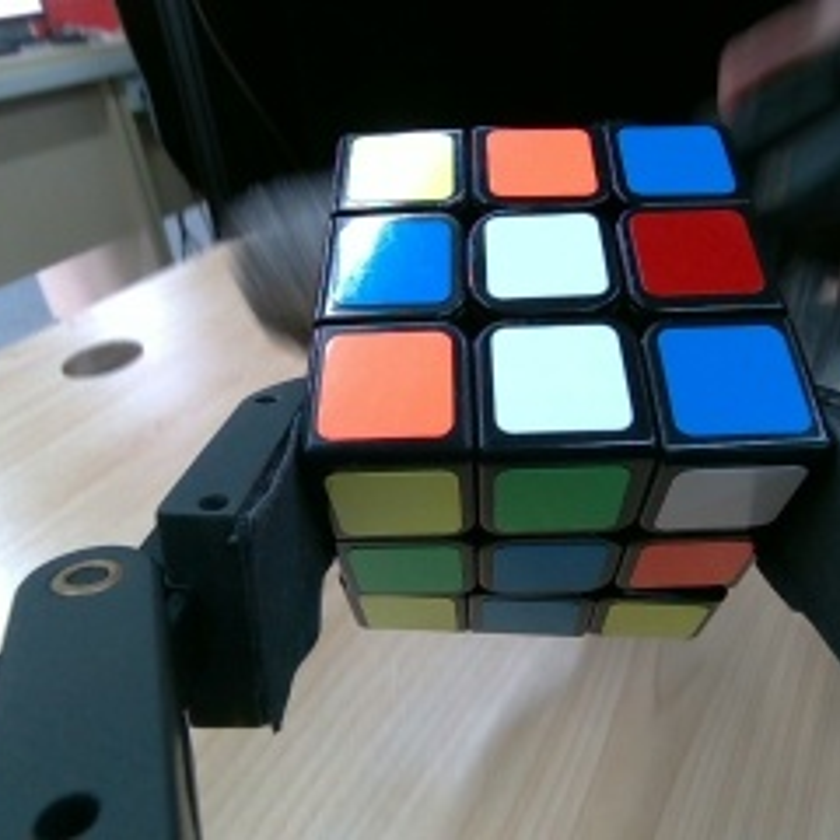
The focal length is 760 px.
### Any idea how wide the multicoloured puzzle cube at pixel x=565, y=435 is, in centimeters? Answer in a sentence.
The width across the multicoloured puzzle cube at pixel x=565, y=435 works out to 5.9 centimeters.

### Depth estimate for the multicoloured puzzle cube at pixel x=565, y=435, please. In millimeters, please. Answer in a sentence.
The camera sees the multicoloured puzzle cube at pixel x=565, y=435 at a depth of 85 millimeters.

